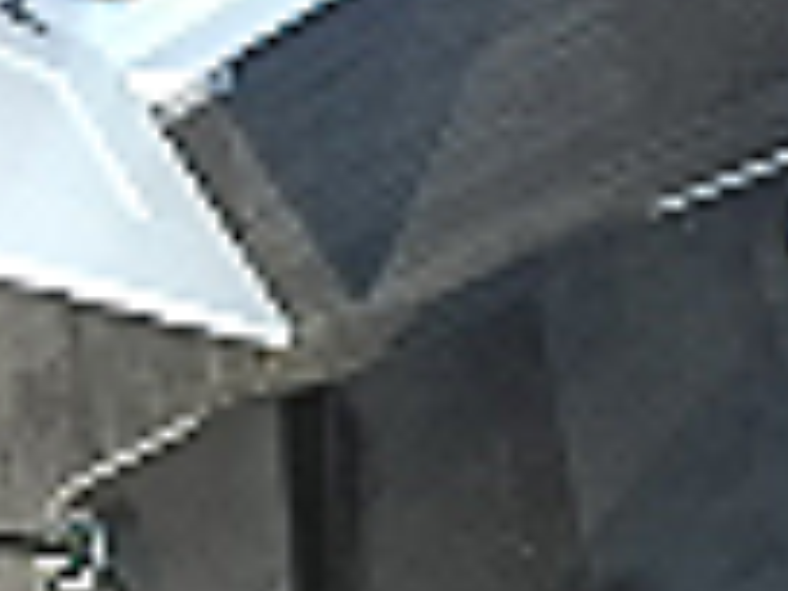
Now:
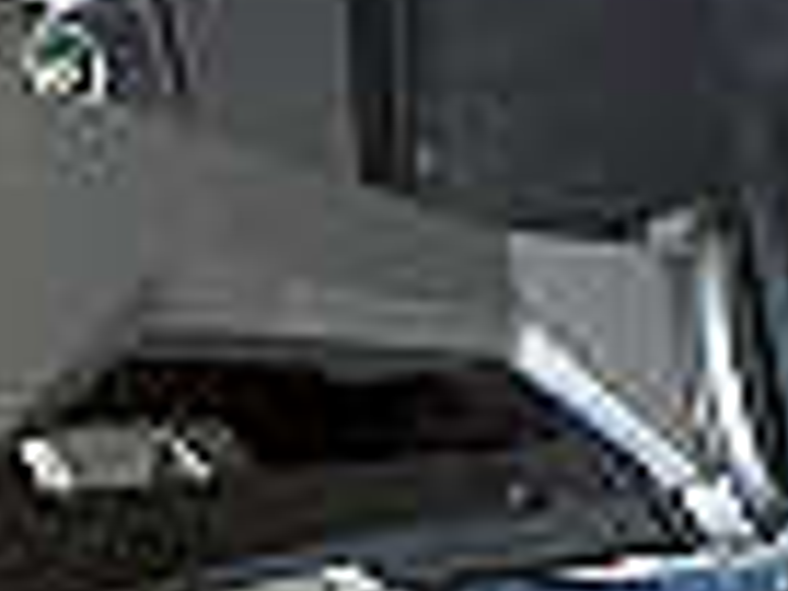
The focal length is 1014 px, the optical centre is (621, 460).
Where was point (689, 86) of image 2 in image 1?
[556, 564]
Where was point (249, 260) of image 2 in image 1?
out of view
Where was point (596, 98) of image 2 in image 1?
[486, 570]
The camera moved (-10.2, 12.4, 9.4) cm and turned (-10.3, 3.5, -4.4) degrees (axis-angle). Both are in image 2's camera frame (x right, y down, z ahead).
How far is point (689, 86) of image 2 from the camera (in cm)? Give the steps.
Match in image 1: (556, 564)
Lens distortion: small
Corrected for the turn = (556, 564) rotated by (10.3, -3.5, 4.4) degrees = (493, 374)
Shift in y = 374 − 86 = 288 px
Pixels from centre = 374 − 460 = -86 px
Depth = (focal length × move down − pixels from centre × move ahead) / shift = (1014 × 12.4 − (-86) × 9.4) / 288 = (12573.6 − (-808.4)) / 288 = 13382 / 288 = 46.5 cm
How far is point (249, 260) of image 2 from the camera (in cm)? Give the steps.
Match in image 1: out of view, so can't triangulate
Estimated depth ≈ 17.1 cm
